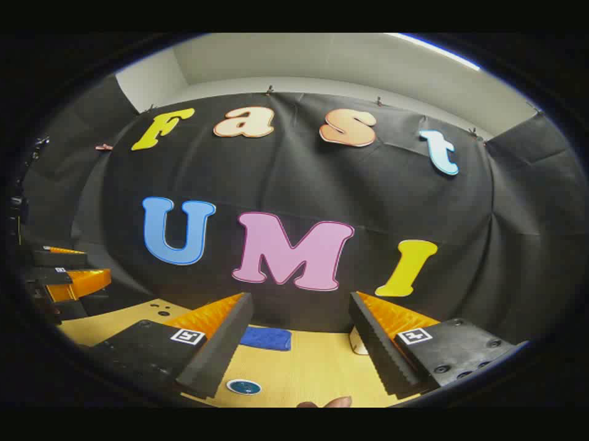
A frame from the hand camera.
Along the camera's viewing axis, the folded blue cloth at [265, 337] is 62.0cm out.
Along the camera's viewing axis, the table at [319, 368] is 43.6cm out.
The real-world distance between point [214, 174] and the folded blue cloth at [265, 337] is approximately 76.5cm.
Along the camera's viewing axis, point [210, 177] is 60.3cm out.
